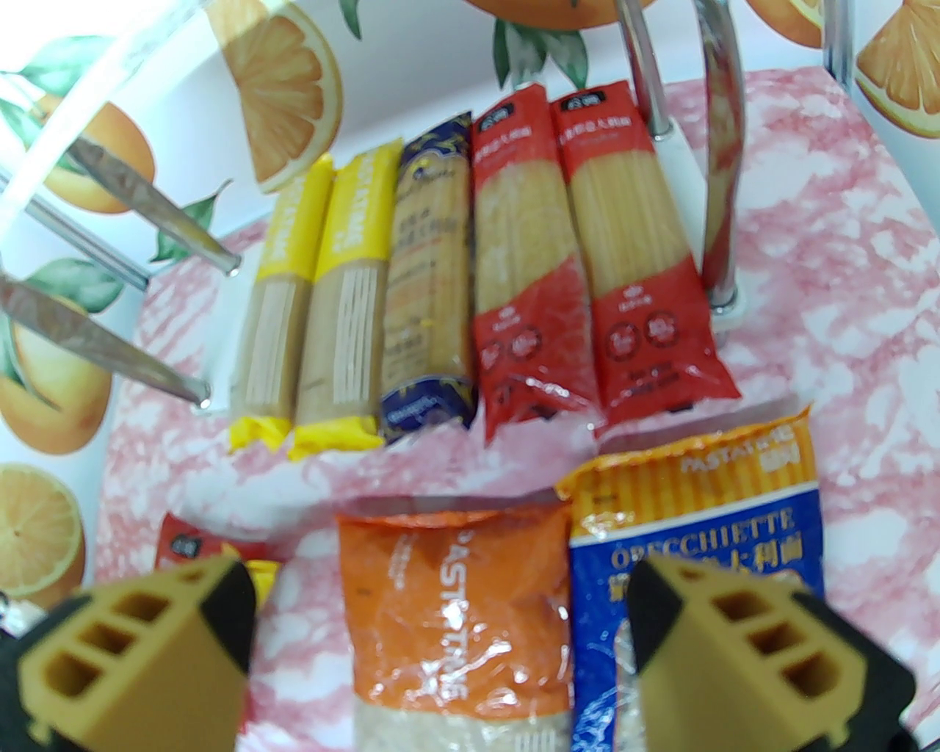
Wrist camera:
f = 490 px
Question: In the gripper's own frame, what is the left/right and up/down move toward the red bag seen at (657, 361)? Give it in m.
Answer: 0.109 metres to the right, 0.025 metres down

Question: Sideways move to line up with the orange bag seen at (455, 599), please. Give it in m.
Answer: 0.007 metres to the right

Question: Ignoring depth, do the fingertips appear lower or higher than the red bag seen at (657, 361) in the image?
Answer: Lower

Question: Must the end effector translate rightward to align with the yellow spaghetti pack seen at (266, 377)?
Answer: No

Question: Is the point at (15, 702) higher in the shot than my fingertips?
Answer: No

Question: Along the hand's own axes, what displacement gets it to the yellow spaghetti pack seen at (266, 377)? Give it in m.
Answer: 0.134 metres to the left, 0.093 metres down, 0.251 metres forward

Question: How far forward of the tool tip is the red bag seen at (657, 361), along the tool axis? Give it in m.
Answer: Approx. 0.148 metres

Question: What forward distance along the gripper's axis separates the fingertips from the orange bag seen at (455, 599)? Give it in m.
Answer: Approx. 0.121 metres

